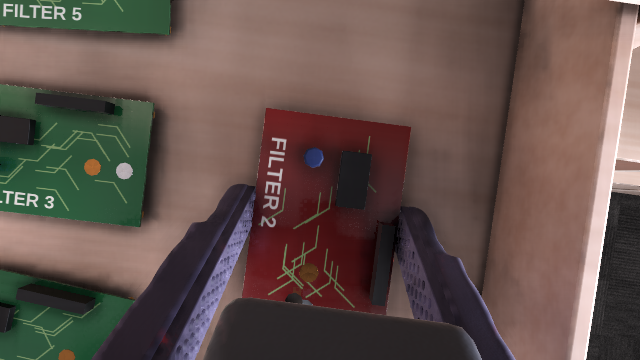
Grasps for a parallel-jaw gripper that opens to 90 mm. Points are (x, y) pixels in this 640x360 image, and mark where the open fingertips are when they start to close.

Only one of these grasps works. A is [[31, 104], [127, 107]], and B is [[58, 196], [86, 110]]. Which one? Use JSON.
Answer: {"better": "A", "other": "finger_hits_object"}

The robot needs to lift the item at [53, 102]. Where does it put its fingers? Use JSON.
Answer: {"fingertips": [[77, 135], [80, 75]]}

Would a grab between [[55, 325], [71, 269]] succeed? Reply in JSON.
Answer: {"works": true}

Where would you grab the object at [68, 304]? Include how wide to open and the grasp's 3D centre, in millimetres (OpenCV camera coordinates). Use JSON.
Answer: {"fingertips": [[53, 326], [67, 267]], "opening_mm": 29, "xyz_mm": [-123, 55, 186]}

